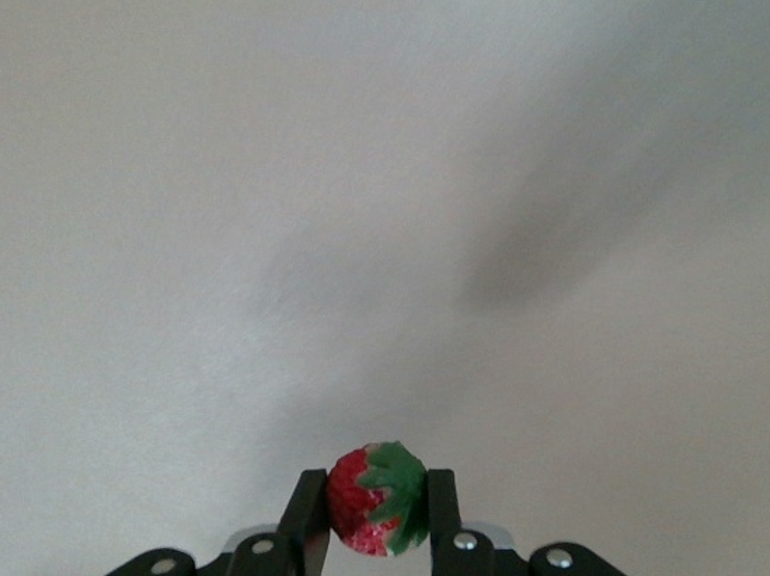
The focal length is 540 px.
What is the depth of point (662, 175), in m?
0.220
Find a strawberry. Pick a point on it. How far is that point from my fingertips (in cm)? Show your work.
Where the fingertips would meet: pixel (377, 496), depth ~ 16.4 cm
Strawberry: pixel (376, 482), depth ~ 14.7 cm
Ahead = object depth - fingertip depth = 14.7 - 16.4 = -1.7 cm
Right of the fingertips ~ 0.1 cm
Down from the fingertips ~ -1.0 cm
Straight-line distance = sqrt(ahead**2 + right**2 + down**2) = sqrt((-1.7)**2 + 0.1**2 + (-1.0)**2) = 2.0 cm
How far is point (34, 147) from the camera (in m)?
0.239
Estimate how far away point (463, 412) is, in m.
0.263
